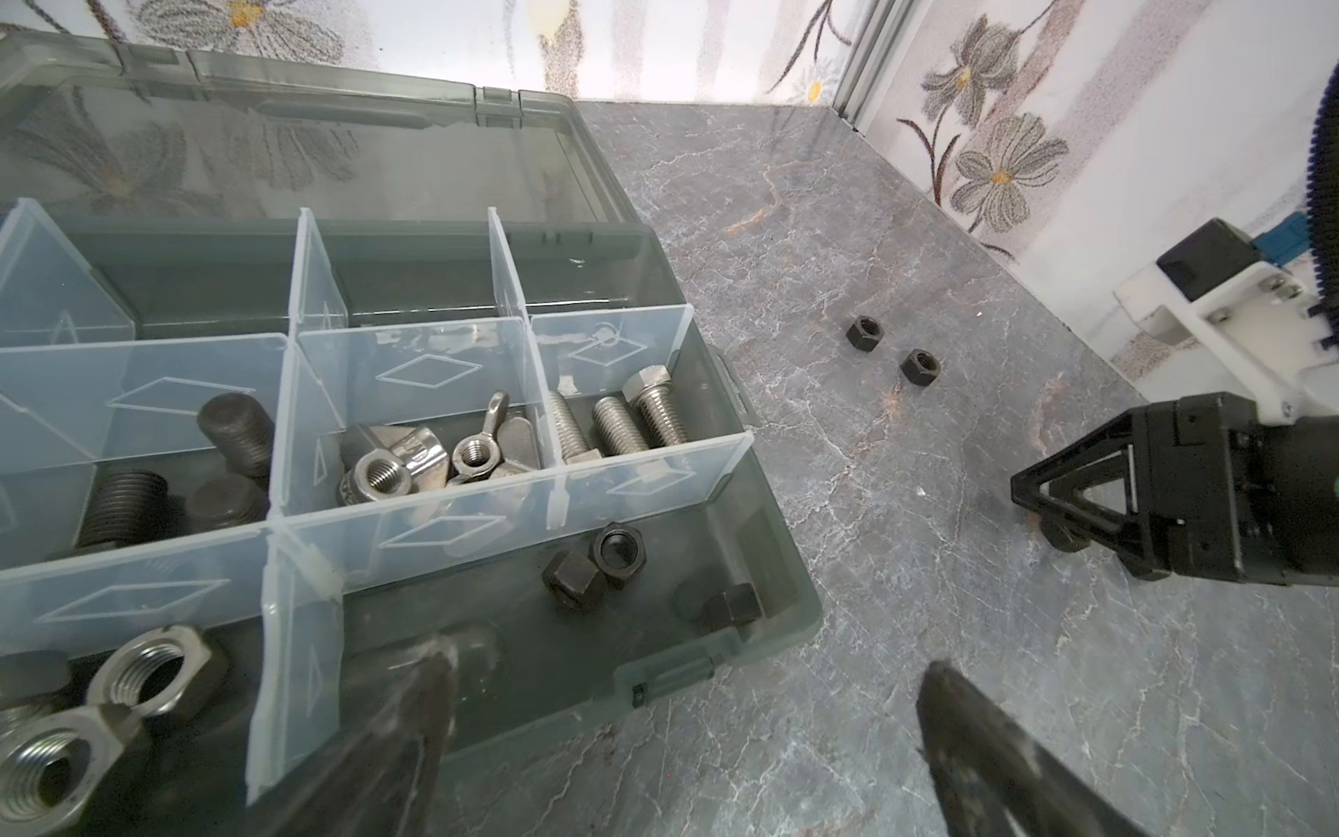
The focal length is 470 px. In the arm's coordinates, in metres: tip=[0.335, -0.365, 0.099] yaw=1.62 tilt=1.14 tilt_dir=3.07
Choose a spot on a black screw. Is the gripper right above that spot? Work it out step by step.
Black screw: at (234, 423)
Spot straight below the gripper: (612, 732)
Offset right in the image ≈ -0.131 m
Offset up in the image ≈ 0.070 m
Image right, in the arm's axes = (cos(yaw), sin(yaw)) = (cos(1.62), sin(1.62)) = (-0.049, 0.999)
Image up, in the arm's axes = (-sin(yaw), cos(yaw)) = (-0.999, -0.049)
Move = offset right · image right + offset up · image up = -0.131 · (-0.049, 0.999) + 0.070 · (-0.999, -0.049) = (-0.064, -0.134) m
New position = tip + move = (0.335, -0.365) + (-0.064, -0.134) = (0.271, -0.499) m
Distance to move = √((-0.064)² + (-0.134)²) = 0.148 m
Lined up (within 0.02 m)? 0.148 ≥ 0.02, so no
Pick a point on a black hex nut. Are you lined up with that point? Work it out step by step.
Black hex nut: at (867, 333)
Spot straight below the gripper: (612, 732)
Offset right in the image ≈ 0.148 m
Offset up in the image ≈ 0.211 m
Image right, in the arm's axes = (cos(yaw), sin(yaw)) = (cos(1.62), sin(1.62)) = (-0.049, 0.999)
Image up, in the arm's axes = (-sin(yaw), cos(yaw)) = (-0.999, -0.049)
Move = offset right · image right + offset up · image up = 0.148 · (-0.049, 0.999) + 0.211 · (-0.999, -0.049) = (-0.218, 0.138) m
New position = tip + move = (0.335, -0.365) + (-0.218, 0.138) = (0.117, -0.227) m
Distance to move = √((-0.218)² + 0.138²) = 0.258 m
Lined up (within 0.02 m)? 0.258 ≥ 0.02, so no
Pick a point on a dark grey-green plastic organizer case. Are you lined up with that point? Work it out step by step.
Dark grey-green plastic organizer case: at (351, 245)
Spot straight below the gripper: (612, 732)
Offset right in the image ≈ -0.132 m
Offset up in the image ≈ 0.157 m
Image right, in the arm's axes = (cos(yaw), sin(yaw)) = (cos(1.62), sin(1.62)) = (-0.049, 0.999)
Image up, in the arm's axes = (-sin(yaw), cos(yaw)) = (-0.999, -0.049)
Move = offset right · image right + offset up · image up = -0.132 · (-0.049, 0.999) + 0.157 · (-0.999, -0.049) = (-0.150, -0.140) m
New position = tip + move = (0.335, -0.365) + (-0.150, -0.140) = (0.185, -0.505) m
Distance to move = √((-0.150)² + (-0.140)²) = 0.205 m
Lined up (within 0.02 m)? 0.205 ≥ 0.02, so no
